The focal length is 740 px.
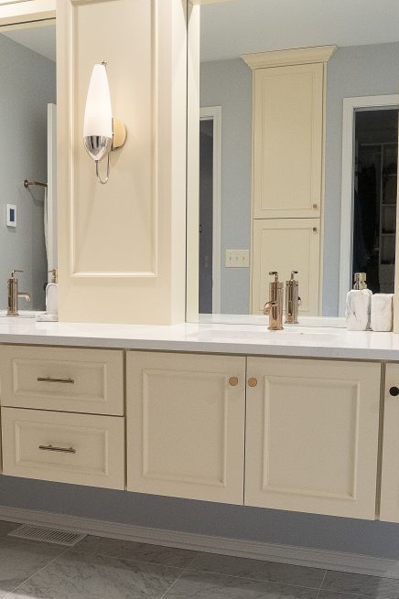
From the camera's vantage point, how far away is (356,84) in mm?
2584

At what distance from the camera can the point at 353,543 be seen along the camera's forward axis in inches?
99.7

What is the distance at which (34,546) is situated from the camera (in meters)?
2.72

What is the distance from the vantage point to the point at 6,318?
3.07m

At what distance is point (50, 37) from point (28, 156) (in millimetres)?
474

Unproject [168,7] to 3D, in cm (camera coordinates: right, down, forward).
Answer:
(-11, -102, 266)

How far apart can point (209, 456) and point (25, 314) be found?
119cm

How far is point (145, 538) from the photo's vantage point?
9.05ft

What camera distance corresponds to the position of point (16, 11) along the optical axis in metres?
2.94

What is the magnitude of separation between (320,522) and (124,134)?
155 centimetres

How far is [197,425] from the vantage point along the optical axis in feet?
7.44

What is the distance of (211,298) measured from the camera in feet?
9.17

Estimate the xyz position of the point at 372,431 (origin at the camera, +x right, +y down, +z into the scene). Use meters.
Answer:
(0.49, 0.37, 2.10)

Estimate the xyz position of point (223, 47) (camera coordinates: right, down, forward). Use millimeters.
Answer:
(85, -914, 2753)

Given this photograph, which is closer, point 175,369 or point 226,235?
point 175,369

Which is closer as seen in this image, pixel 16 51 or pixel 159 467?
pixel 159 467

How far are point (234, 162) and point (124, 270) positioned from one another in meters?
0.56

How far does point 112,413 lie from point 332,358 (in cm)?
72

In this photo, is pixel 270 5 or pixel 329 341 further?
pixel 270 5

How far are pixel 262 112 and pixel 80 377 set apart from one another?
3.79 feet

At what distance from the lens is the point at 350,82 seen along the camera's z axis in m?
2.59
